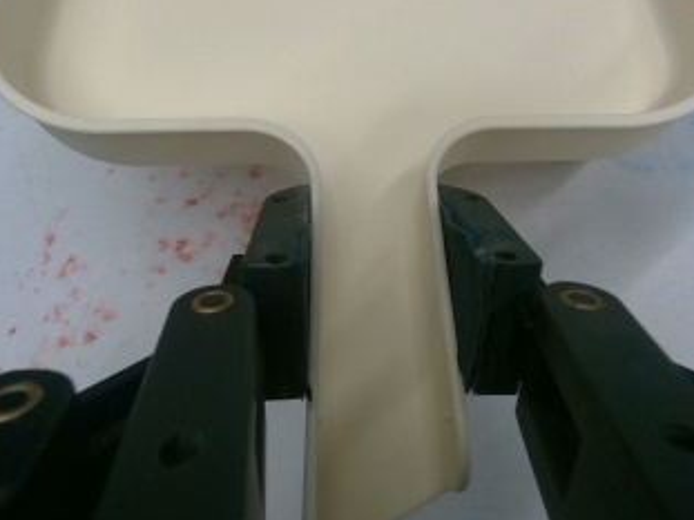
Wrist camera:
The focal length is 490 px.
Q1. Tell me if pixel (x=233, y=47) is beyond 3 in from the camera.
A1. Yes

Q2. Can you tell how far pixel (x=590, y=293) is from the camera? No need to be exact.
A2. 0.08 m

